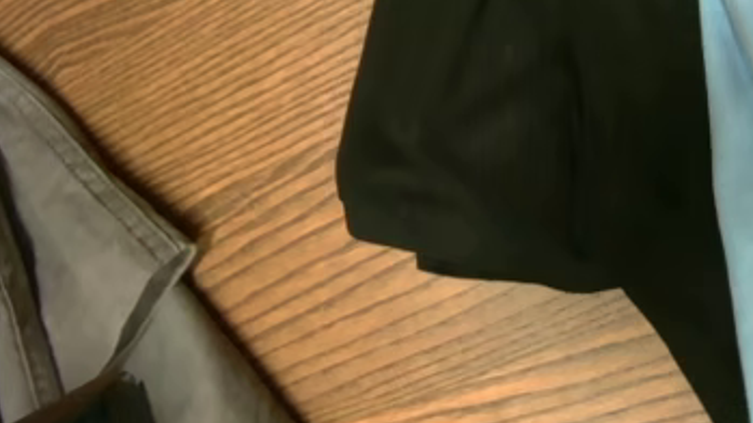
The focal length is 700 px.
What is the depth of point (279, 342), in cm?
31.9
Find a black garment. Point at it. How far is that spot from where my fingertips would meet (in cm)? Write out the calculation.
Where the fingertips would meet: at (454, 411), depth ≈ 9.5 cm
Black garment: at (527, 154), depth ≈ 25.8 cm
Ahead = object depth - fingertip depth = 25.8 - 9.5 = 16.3 cm
Right of the fingertips ≈ 2.7 cm
Down from the fingertips ≈ -3.5 cm
Total distance = sqrt(ahead^2 + right^2 + down^2) = sqrt(16.3^2 + 2.7^2 + (-3.5)^2) = 16.9 cm
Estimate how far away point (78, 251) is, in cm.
32.9
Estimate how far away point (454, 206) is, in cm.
27.2
